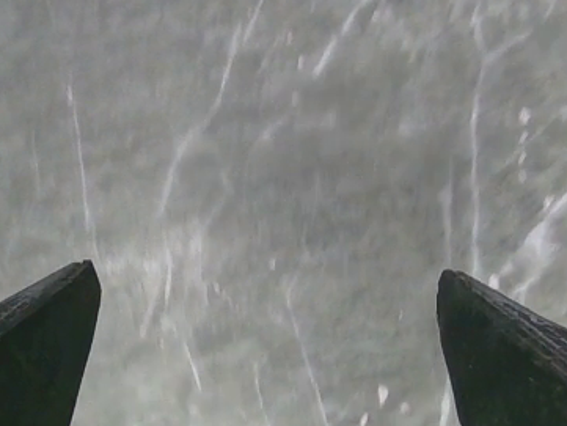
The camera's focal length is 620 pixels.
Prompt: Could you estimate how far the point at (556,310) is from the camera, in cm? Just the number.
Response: 26.0

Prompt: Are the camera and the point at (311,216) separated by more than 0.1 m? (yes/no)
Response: Yes.

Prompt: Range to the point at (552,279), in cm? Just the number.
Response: 26.4

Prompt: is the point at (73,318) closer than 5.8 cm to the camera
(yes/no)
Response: No.

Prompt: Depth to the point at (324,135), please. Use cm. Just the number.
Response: 29.5

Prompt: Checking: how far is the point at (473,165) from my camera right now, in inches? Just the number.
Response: 11.2

